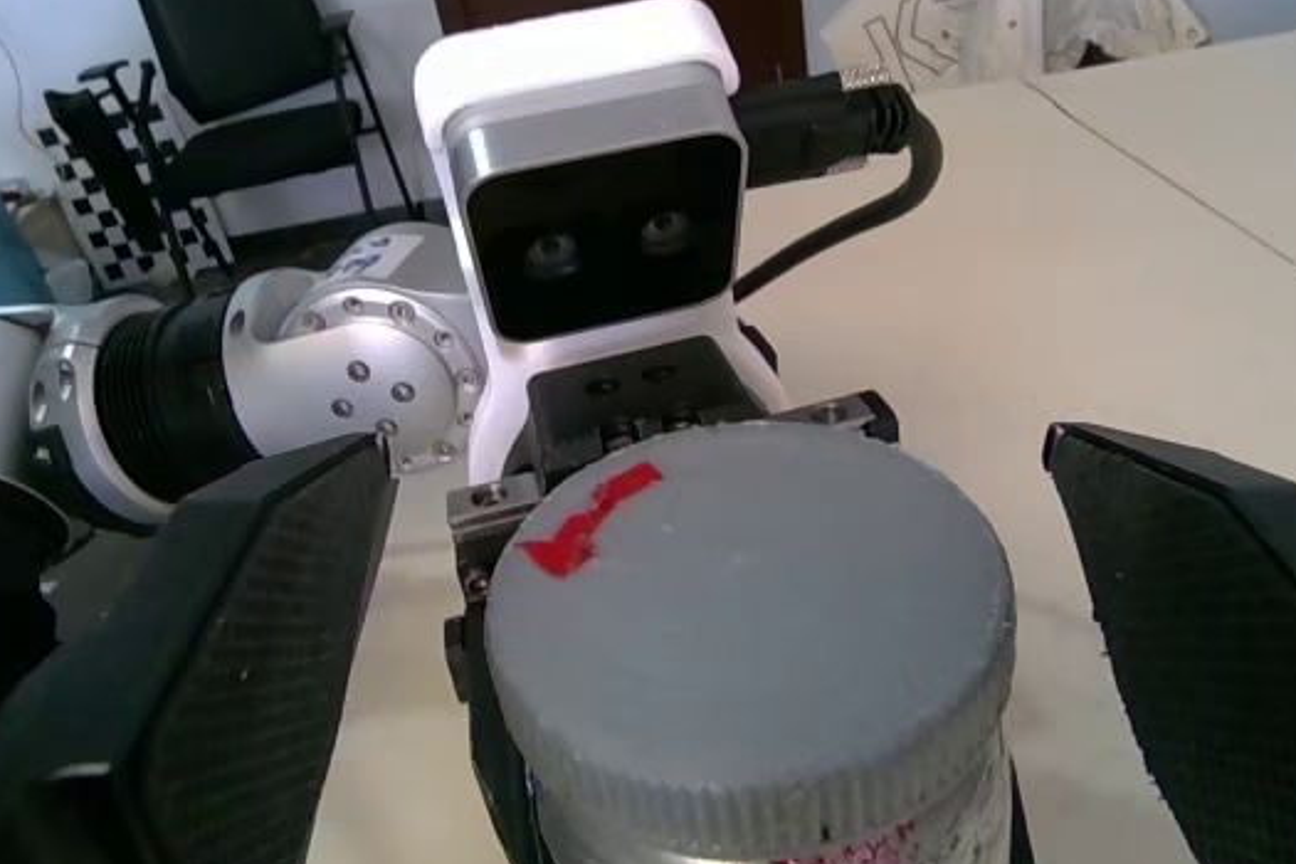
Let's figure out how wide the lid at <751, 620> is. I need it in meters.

roughly 0.045 m

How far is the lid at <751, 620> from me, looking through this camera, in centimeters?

The camera is 8.3 cm from the lid at <751, 620>.

